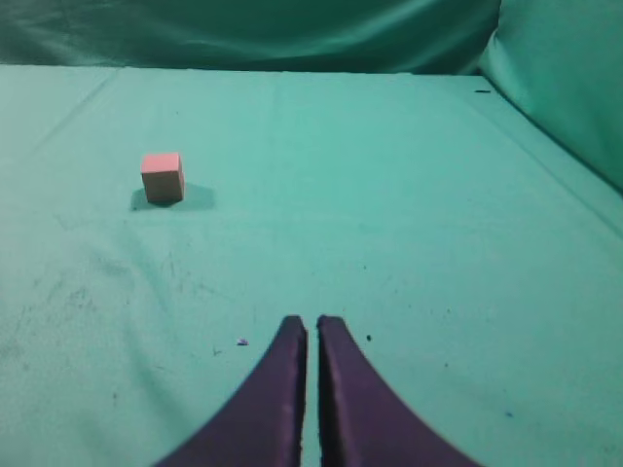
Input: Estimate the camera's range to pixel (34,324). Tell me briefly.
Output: Maybe 29.5 centimetres.
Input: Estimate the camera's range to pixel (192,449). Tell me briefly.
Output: Maybe 6.4 centimetres.
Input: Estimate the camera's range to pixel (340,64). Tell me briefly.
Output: Maybe 68.7 centimetres.
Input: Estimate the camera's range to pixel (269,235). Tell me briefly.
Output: Maybe 36.7 centimetres.
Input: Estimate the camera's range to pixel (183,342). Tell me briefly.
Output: Maybe 28.4 centimetres.
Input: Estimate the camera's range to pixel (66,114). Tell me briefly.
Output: Maybe 54.7 centimetres.
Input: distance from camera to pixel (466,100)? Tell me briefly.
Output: It's about 58.8 centimetres away.
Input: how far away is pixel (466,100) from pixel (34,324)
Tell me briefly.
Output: 50.8 centimetres
